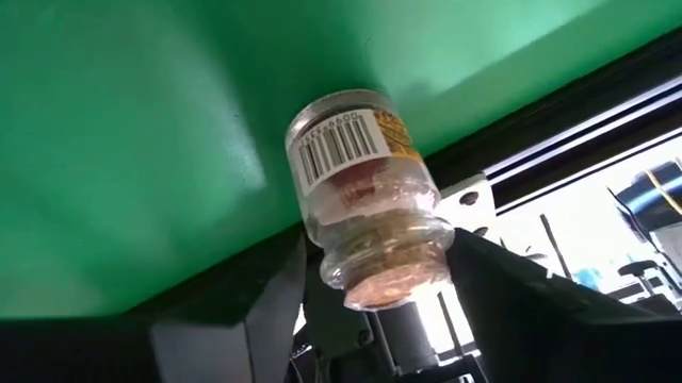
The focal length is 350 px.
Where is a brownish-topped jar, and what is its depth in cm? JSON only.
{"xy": [368, 202], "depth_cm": 9.5}
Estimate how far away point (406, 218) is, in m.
0.094
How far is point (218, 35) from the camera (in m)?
0.084
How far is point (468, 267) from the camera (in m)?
0.091
